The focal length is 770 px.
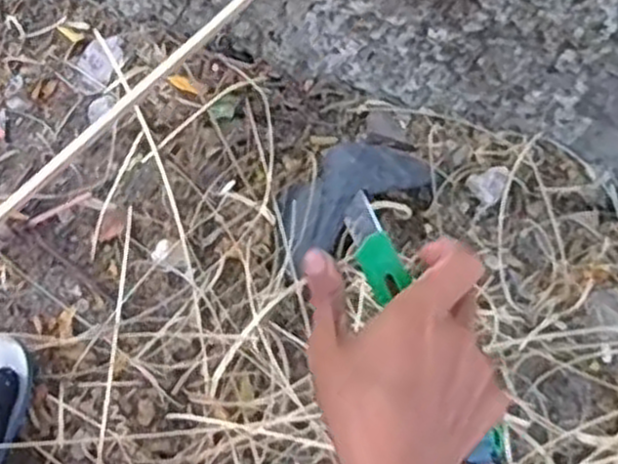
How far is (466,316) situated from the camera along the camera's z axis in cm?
45.7

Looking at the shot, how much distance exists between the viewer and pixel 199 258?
35.96 inches

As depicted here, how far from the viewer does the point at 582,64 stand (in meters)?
0.859

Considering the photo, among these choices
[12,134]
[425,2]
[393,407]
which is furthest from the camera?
[12,134]

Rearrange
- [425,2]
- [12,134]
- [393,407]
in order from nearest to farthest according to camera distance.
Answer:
1. [393,407]
2. [425,2]
3. [12,134]

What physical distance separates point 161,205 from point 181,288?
0.329 ft

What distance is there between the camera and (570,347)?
2.910 ft

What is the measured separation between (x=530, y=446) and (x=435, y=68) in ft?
1.360

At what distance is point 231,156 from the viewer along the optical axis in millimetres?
929

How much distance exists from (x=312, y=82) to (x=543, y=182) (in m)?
0.295

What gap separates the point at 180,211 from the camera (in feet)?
3.019

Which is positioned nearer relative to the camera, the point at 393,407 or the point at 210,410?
the point at 393,407

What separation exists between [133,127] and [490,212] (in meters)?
0.433

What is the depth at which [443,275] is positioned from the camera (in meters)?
0.449

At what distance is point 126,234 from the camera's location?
36.18 inches

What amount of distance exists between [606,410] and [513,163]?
0.897 ft

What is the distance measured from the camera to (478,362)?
0.446 meters

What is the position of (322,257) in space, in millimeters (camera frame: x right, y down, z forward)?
(6, 14, 484)

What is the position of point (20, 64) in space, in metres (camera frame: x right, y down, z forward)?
(-0.371, -0.212, 0.933)

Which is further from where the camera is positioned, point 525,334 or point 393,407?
point 525,334

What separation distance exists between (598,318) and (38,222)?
63.8 cm

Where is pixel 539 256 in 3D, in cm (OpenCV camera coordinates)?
(25.6, 2.2, 93.7)
